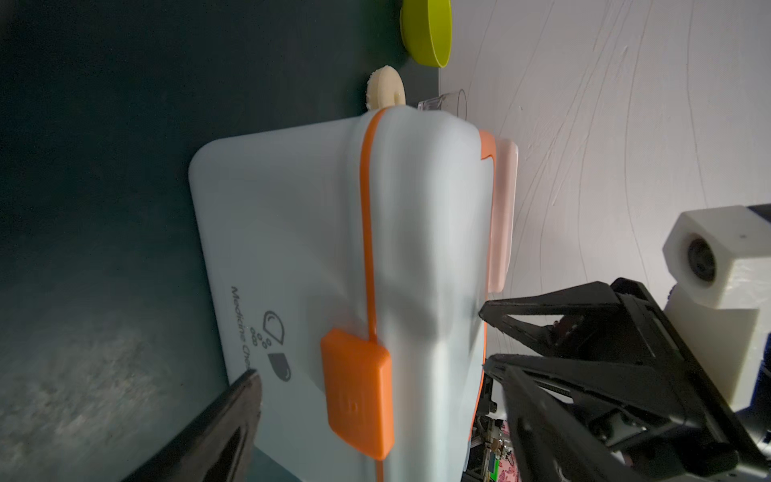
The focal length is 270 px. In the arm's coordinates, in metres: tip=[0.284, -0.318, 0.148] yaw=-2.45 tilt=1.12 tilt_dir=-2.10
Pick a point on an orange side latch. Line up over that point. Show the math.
Orange side latch: pixel (359, 389)
Spot straight below the gripper: (174, 309)
Offset right in the image ≈ 0.015 m
Offset up in the image ≈ -0.018 m
Image right, in the arm's axes = (cos(yaw), sin(yaw)) = (cos(-2.45), sin(-2.45)) = (-0.770, -0.638)
Image up, in the arm's axes = (-sin(yaw), cos(yaw)) = (0.638, -0.770)
Move = offset right · image right + offset up · image up = 0.015 · (-0.770, -0.638) + (-0.018) · (0.638, -0.770) = (-0.023, 0.004) m
New position = tip + move = (0.284, -0.318) + (-0.023, 0.004) = (0.261, -0.314) m
Length of the move = √((-0.023)² + 0.004²) = 0.023 m
Lined up to begin with (within 0.02 m)? 0.023 ≥ 0.02, so no
